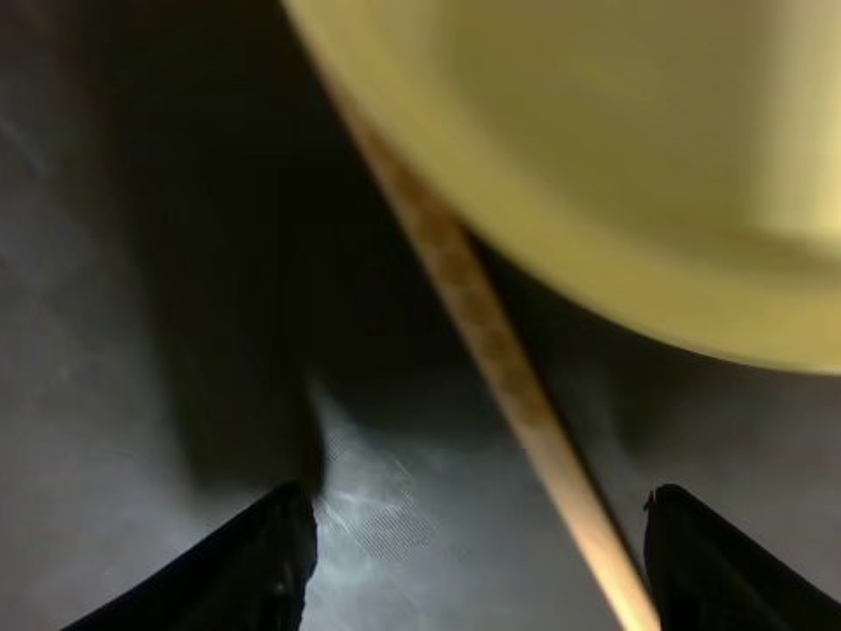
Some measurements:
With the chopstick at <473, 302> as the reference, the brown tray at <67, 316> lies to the left in the picture.
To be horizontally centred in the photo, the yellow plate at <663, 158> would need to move left.
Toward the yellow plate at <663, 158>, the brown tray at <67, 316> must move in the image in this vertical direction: up.
